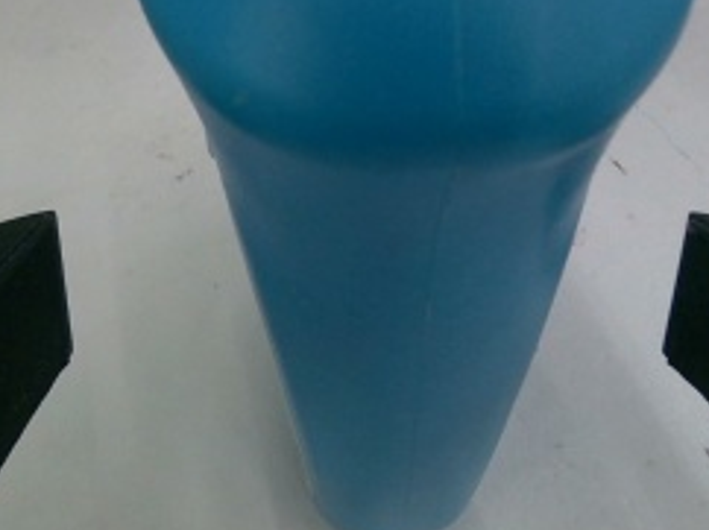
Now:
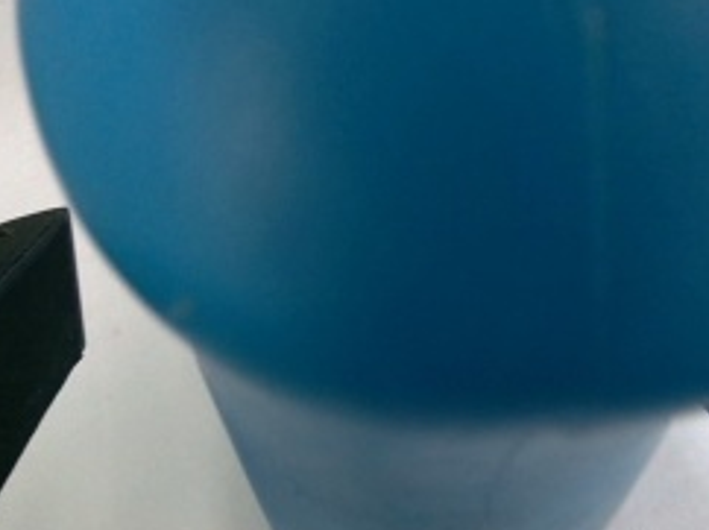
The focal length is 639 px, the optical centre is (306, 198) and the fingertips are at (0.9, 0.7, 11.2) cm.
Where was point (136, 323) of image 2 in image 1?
[146, 265]
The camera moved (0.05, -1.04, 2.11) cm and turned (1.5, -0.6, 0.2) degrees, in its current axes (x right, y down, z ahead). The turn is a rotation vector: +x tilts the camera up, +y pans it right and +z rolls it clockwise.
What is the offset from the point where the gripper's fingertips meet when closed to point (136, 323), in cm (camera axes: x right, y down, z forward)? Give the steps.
Same point in image 1: (146, 265)
Lens distortion: small
Corrected for the turn = (146, 265) rotated by (-1.5, 0.6, -0.2) degrees = (153, 282)
Shift in y = 282 - 323 = -41 px
Pixels from centre = 282 - 198 = 84 px
Depth = (focal length * move down - pixels from centre * move ahead) / shift = (639 * (-1.04) - 84 * 2.11) / (-41) = (-664.56 - 177.24) / (-41) = -841.8 / (-41) = 20.5 cm
Right of the camera = (x - centre x) * depth / focal length = (136 - 306) * 20.5 / 639 = -5.5 cm
Down from the camera = (y - centre y) * depth / focal length = (323 - 198) * 20.5 / 639 = 4.0 cm
Offset = (right, down, depth) - fingertips = (-5.5, 4.0, 20.5) - (0.9, 0.7, 11.2) = (-6.4, 3.3, 9.3) cm
Would closing now pinch that exact spot? no
